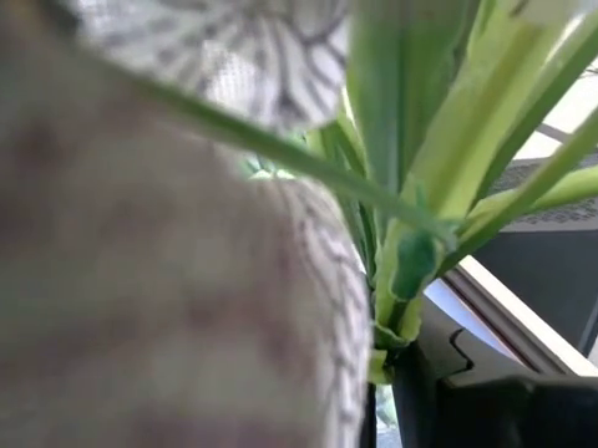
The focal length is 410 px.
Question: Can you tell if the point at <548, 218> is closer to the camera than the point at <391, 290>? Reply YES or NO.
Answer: NO

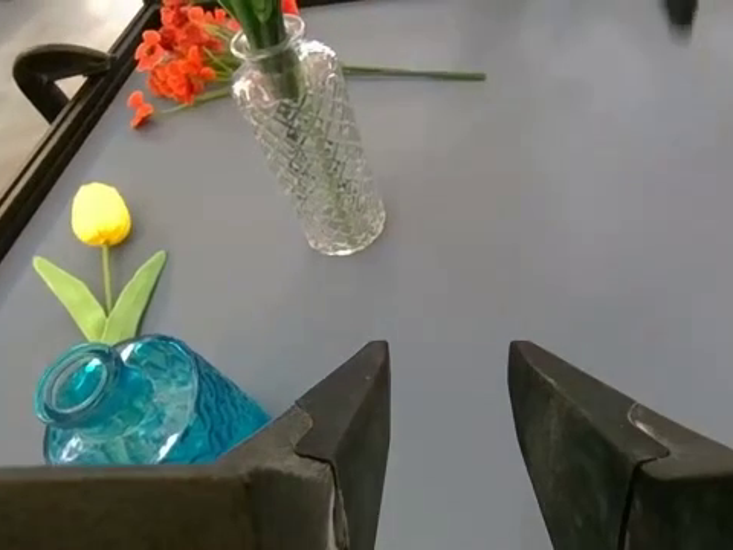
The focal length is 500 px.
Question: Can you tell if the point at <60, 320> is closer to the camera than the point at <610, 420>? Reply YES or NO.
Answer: NO

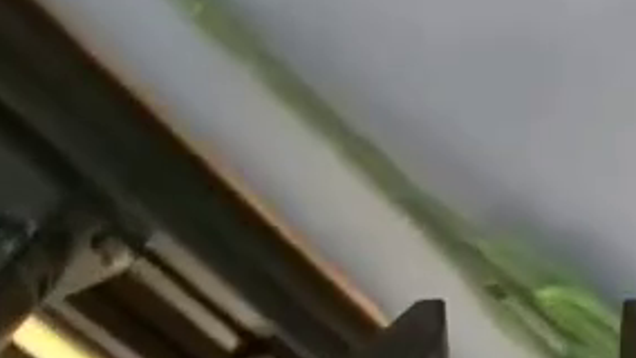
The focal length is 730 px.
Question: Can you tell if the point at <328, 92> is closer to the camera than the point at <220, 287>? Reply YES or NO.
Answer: YES

